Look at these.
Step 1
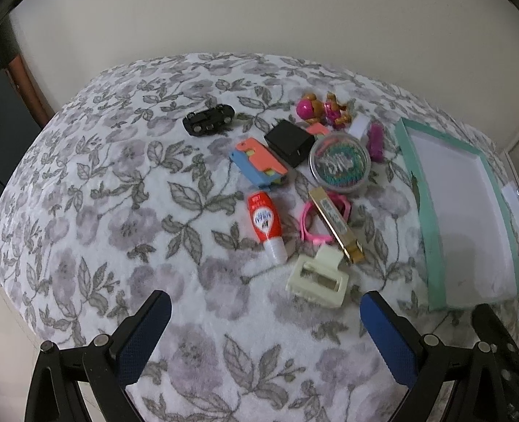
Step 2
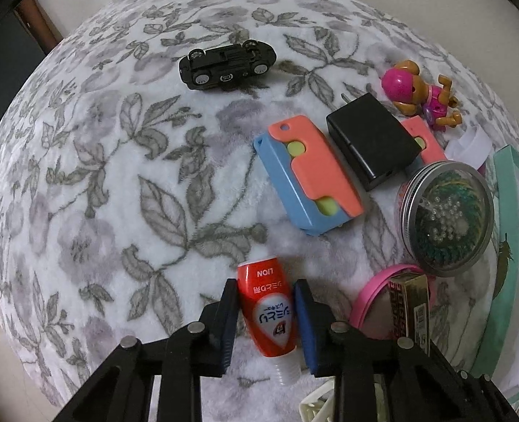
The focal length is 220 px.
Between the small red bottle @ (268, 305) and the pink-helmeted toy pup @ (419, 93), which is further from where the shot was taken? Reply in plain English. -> Of the pink-helmeted toy pup @ (419, 93) and the small red bottle @ (268, 305), the more distant from the viewpoint is the pink-helmeted toy pup.
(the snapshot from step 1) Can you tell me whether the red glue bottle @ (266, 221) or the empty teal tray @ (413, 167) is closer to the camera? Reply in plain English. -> Of the red glue bottle @ (266, 221) and the empty teal tray @ (413, 167), the camera is closer to the red glue bottle.
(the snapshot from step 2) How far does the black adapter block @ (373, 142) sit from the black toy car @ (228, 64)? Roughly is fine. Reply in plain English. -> The direct distance between the black toy car @ (228, 64) and the black adapter block @ (373, 142) works out to 117 millimeters.
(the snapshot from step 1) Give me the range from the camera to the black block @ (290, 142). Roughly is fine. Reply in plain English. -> Along the camera's viewing axis, the black block @ (290, 142) is 254 millimeters out.
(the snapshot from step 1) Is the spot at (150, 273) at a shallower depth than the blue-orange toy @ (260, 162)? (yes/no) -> yes
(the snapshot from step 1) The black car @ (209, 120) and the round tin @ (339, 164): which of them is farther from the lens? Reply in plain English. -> Between the black car @ (209, 120) and the round tin @ (339, 164), the object deeper in the scene is the black car.
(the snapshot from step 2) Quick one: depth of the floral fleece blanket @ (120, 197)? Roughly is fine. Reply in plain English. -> The camera is separated from the floral fleece blanket @ (120, 197) by 140 millimeters.
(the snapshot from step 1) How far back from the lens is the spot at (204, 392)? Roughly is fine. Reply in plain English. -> The spot at (204, 392) sits 153 millimeters from the camera.
